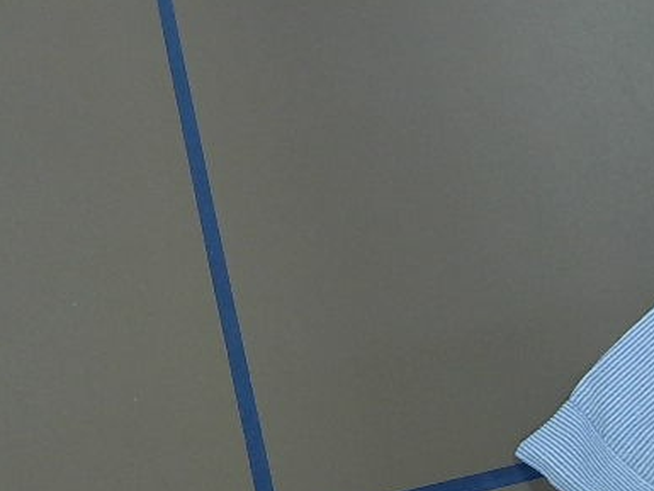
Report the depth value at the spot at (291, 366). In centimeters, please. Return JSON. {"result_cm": 44.9}
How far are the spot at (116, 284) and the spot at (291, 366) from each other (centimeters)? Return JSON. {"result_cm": 11.6}
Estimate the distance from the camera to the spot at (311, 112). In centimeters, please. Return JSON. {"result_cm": 51.3}
